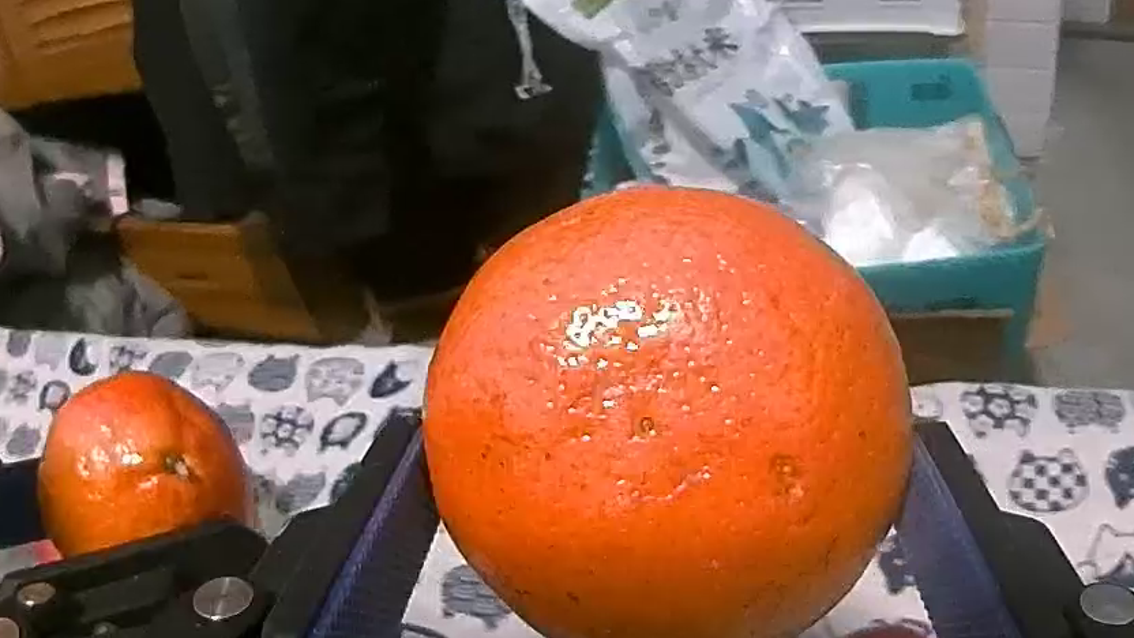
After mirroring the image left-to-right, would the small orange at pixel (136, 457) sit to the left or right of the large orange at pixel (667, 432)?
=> right
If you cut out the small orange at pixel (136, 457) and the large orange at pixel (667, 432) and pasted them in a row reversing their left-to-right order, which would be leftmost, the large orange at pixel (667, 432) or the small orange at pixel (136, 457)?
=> the large orange
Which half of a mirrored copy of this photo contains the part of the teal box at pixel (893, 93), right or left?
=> left
